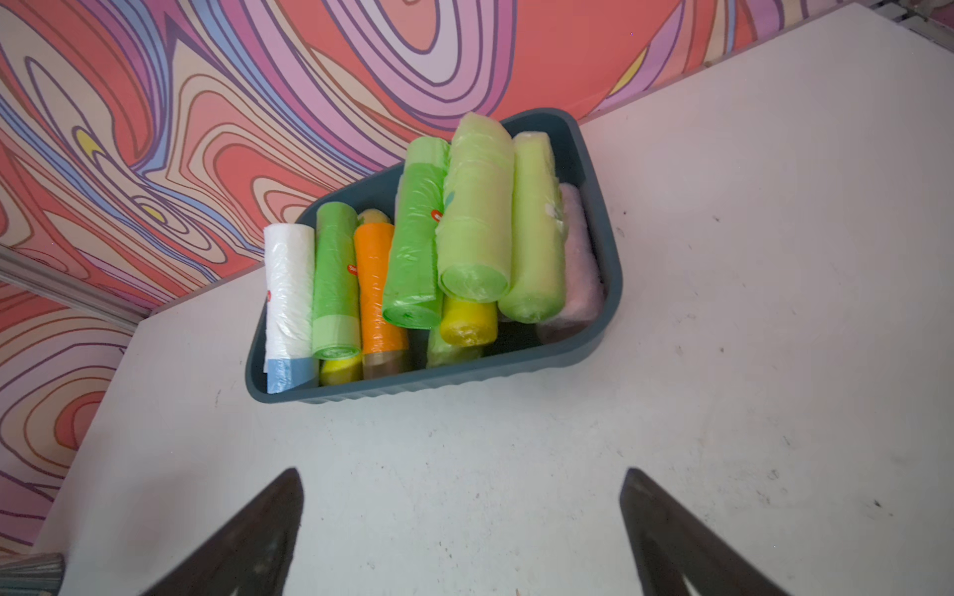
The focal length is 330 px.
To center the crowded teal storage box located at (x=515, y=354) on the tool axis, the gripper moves 3.5 cm to the right and 4.5 cm down.
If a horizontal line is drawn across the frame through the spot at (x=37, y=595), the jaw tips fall above it.
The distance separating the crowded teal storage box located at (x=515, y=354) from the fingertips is 13.7 cm.
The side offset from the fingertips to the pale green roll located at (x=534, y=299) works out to 5.0 cm to the right.
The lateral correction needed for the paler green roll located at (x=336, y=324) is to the left.
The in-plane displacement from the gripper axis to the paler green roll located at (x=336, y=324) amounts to 11.5 cm to the left and 6.7 cm down.
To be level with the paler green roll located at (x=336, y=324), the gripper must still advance 19.8 cm.
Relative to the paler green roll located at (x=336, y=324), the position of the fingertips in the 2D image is lower.
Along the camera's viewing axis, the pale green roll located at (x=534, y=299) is 23.2 cm out.
